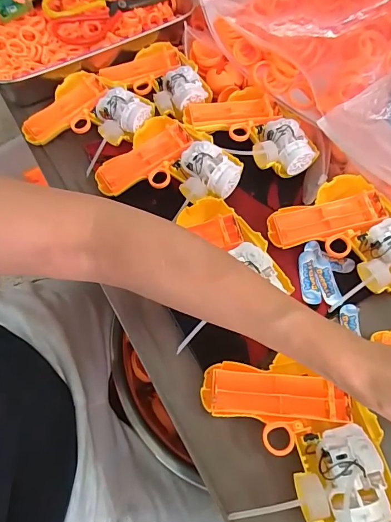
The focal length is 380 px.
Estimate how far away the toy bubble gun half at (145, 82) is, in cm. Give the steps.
Opposite edges: (108, 87), (175, 47)
Physical size ≈ 10.2 cm
Apparent size = sqrt((175 - 108)^2 + (87 - 47)^2) = 78 px
Depth = focal length * physical size / apparent size = 380 * 10.2 / 78 = 49.7 cm
